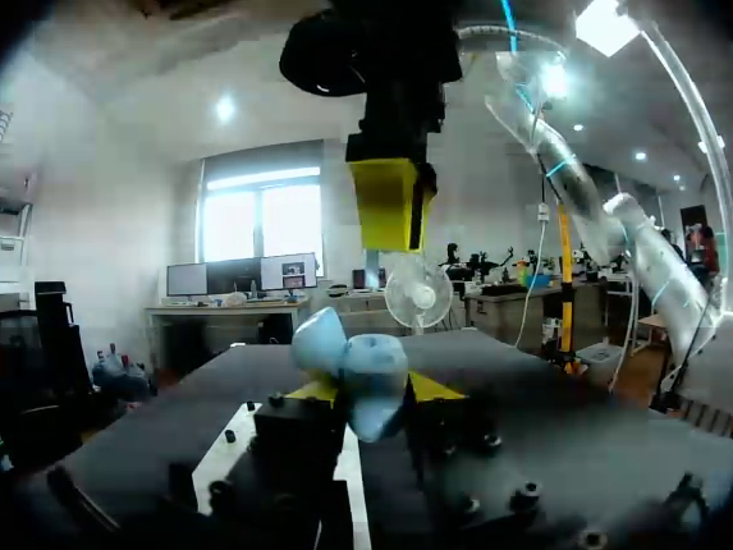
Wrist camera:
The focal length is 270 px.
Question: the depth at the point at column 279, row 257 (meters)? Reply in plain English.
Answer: The point at column 279, row 257 is at a depth of 2.53 m.

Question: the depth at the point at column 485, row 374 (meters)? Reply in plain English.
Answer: The point at column 485, row 374 is at a depth of 0.39 m.

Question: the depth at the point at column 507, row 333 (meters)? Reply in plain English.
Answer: The point at column 507, row 333 is at a depth of 1.48 m.

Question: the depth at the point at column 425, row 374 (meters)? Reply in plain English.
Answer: The point at column 425, row 374 is at a depth of 0.43 m.

